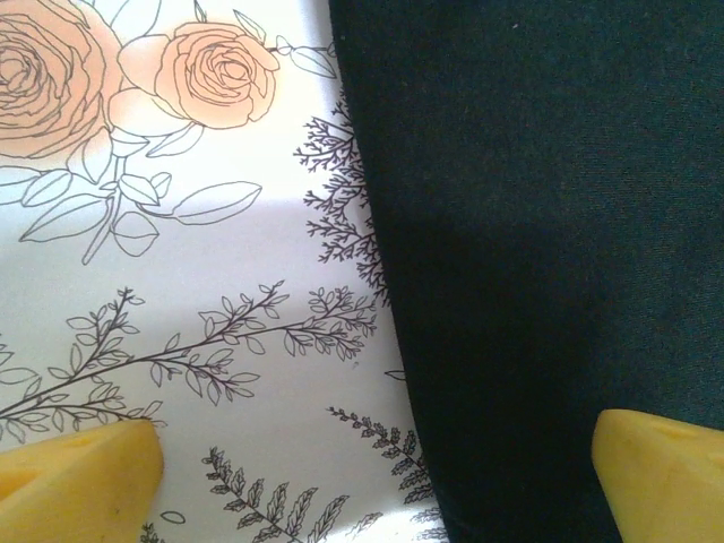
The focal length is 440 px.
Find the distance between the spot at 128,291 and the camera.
~3.8 inches
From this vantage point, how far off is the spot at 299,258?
~4.2 inches
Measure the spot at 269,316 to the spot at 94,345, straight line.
~1.5 inches
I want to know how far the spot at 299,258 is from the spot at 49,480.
~2.4 inches
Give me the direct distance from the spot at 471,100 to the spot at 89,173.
~3.6 inches
